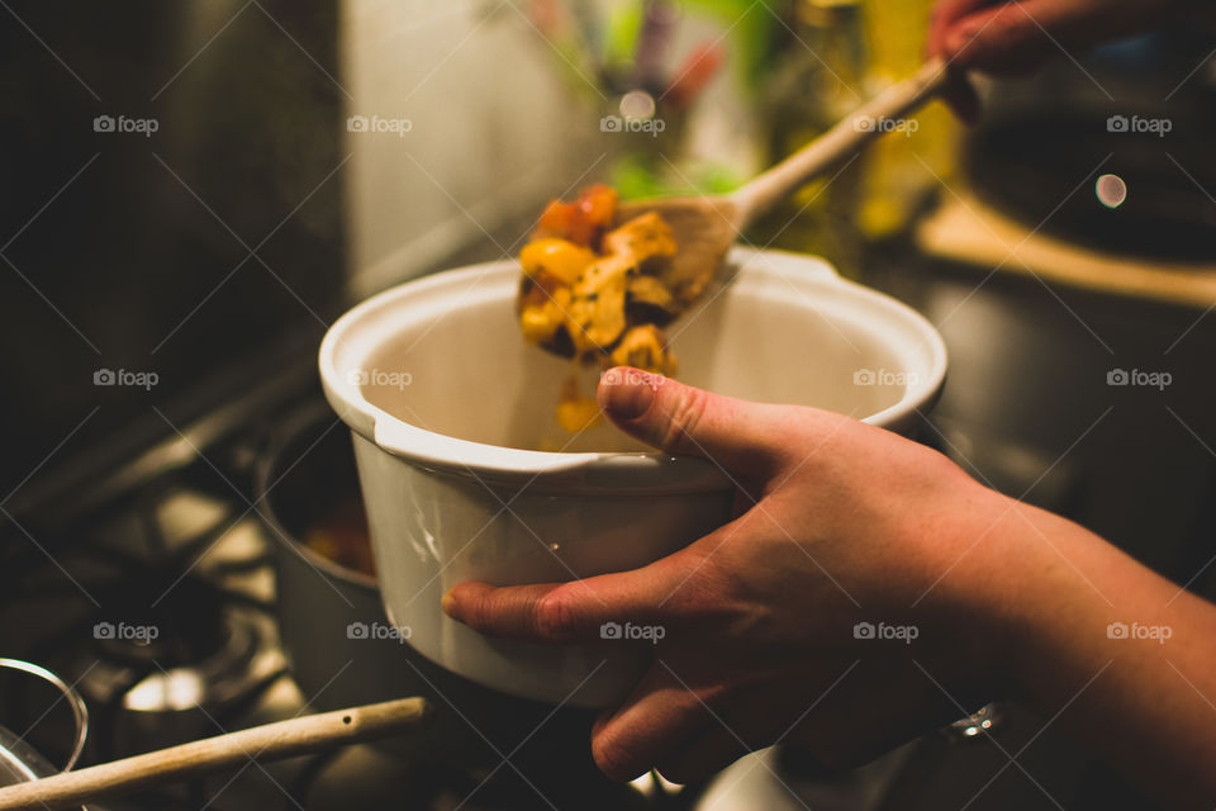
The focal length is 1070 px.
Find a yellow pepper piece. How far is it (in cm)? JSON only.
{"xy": [555, 259], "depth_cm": 37.4}
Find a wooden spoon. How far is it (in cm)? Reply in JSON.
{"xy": [778, 183], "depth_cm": 42.0}
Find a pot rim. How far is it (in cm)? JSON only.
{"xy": [576, 465], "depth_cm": 29.2}
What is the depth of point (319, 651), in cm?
38.7
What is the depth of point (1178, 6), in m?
0.450
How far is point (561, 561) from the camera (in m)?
0.312
